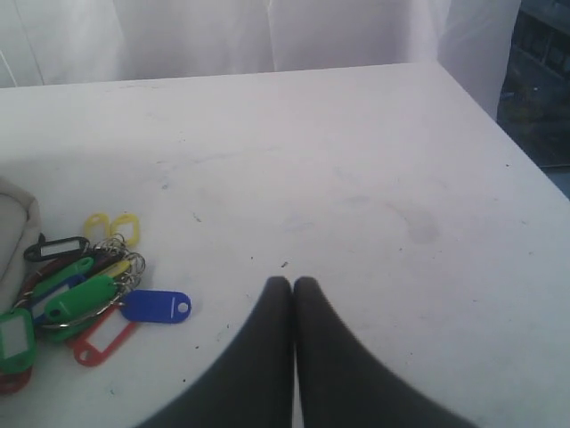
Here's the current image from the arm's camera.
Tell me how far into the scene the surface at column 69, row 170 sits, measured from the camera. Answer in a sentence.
The z-distance from the camera to the surface at column 69, row 170 is 50.0 cm.
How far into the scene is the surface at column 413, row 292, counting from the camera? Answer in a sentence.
In camera coordinates, the surface at column 413, row 292 has a depth of 33.2 cm.
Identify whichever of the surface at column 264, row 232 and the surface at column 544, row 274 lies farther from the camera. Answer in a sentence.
Given the surface at column 264, row 232 and the surface at column 544, row 274, the farther one from the lens is the surface at column 264, row 232.
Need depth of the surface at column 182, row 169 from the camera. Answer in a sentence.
The distance from the camera to the surface at column 182, row 169 is 49.0 cm.
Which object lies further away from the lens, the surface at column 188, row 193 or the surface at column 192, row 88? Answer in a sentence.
Of the surface at column 188, row 193 and the surface at column 192, row 88, the camera is farther from the surface at column 192, row 88.
